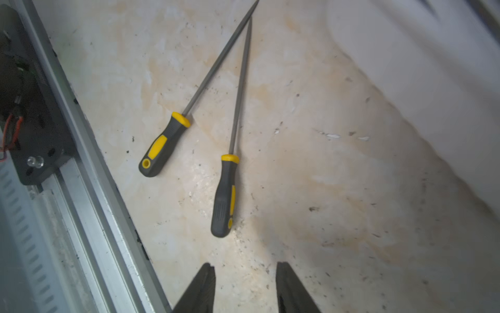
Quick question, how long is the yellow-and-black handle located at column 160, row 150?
2.4 inches
